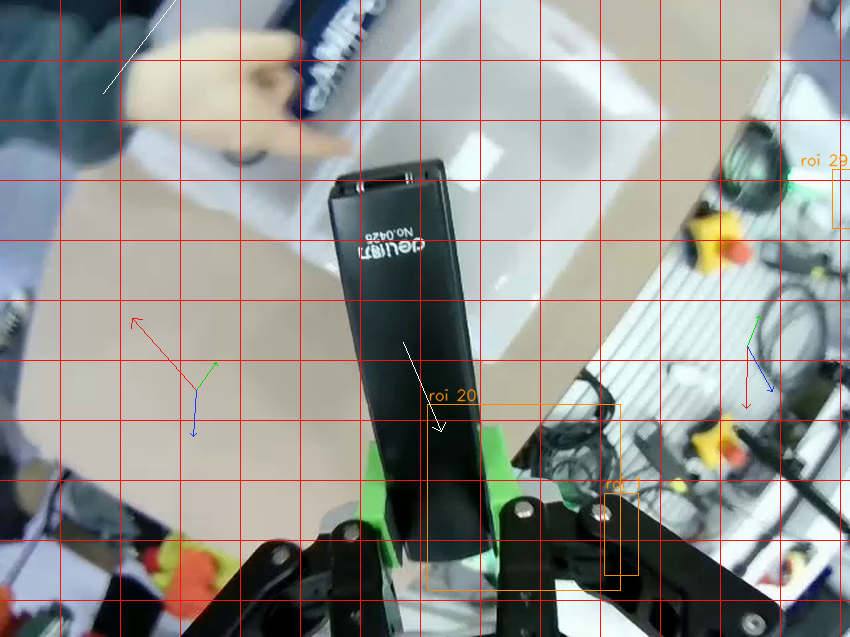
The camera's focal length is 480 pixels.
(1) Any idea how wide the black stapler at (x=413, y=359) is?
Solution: 28 millimetres
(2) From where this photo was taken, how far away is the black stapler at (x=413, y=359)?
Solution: 116 millimetres
